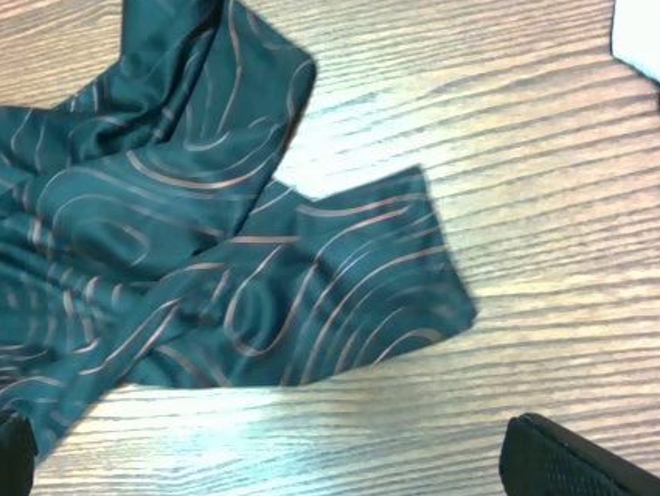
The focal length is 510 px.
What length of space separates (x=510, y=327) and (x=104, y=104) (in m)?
0.265

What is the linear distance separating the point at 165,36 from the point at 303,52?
8.4cm

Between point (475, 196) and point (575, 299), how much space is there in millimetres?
75

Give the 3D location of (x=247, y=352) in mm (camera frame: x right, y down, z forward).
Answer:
(-47, 59, 280)

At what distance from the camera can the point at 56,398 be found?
277mm

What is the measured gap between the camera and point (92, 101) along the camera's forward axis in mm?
290

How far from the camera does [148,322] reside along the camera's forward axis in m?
0.281

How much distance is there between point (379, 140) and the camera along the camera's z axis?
291 mm

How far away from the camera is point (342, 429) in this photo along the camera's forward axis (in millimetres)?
278

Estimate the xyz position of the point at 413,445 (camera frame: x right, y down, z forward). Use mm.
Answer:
(44, 107, 278)

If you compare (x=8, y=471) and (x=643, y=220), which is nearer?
(x=8, y=471)

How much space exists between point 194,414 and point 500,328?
0.175 metres

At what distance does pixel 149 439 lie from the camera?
27.7 cm

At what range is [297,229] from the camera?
28.7cm

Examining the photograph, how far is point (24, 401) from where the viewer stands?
0.907ft

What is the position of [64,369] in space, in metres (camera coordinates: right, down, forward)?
(-0.156, 0.071, 0.278)

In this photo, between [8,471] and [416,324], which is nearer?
[8,471]

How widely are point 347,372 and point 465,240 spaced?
9.7 centimetres

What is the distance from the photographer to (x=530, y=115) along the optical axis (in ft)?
0.960

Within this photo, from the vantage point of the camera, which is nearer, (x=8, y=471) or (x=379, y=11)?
(x=8, y=471)

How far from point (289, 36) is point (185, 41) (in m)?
0.062
